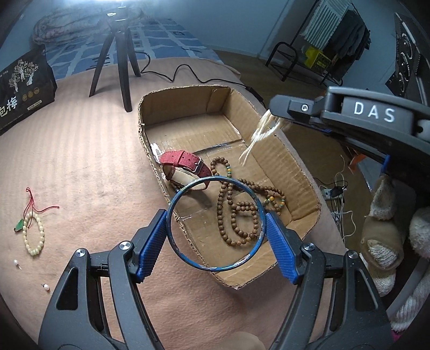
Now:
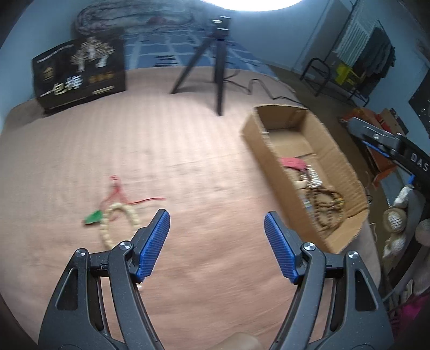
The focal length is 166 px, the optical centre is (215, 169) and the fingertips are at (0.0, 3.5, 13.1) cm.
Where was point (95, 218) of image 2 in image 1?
[20, 226]
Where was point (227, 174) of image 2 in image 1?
[114, 177]
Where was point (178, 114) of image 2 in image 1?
[87, 118]
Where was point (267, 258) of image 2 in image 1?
[162, 273]
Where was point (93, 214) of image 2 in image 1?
[19, 223]
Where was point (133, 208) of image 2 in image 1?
[39, 216]
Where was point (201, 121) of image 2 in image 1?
[106, 120]
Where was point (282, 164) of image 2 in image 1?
[159, 160]
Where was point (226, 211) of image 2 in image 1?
[107, 219]
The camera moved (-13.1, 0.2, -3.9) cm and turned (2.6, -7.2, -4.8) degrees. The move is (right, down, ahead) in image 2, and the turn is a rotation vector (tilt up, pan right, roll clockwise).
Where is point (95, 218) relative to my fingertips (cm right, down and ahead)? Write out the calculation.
Match in image 1: (20, 226)
Lens distortion: too large to triangulate
Estimated depth ≈ 16.8 cm
Right of the camera ≈ -15.7 cm
Down from the camera ≈ 6.3 cm
Offset = (right, down, depth) - fingertips = (-15.7, 6.3, 16.8) - (0.0, 3.5, 13.1) = (-15.7, 2.8, 3.7) cm
Between the fingers? no
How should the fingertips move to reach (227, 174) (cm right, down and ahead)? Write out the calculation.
Match in image 1: (114, 177)
Lens distortion: too large to triangulate
Estimated depth ≈ 25.2 cm
Right of the camera ≈ 1.8 cm
Down from the camera ≈ 0.6 cm
Offset = (right, down, depth) - fingertips = (1.8, 0.6, 25.2) - (0.0, 3.5, 13.1) = (1.8, -2.9, 12.1) cm
Between the fingers? no
